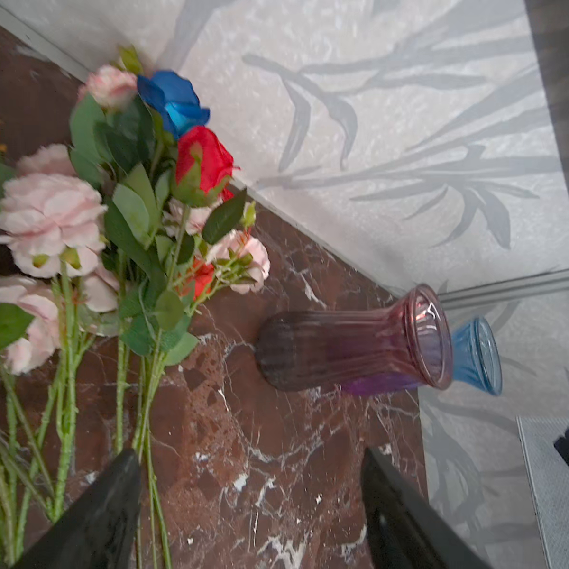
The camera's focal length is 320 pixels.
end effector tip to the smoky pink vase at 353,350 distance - 27.8 cm
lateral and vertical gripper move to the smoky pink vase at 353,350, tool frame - 11.6 cm to the right; 12.9 cm down
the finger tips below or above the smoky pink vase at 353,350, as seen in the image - below
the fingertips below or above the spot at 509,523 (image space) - above
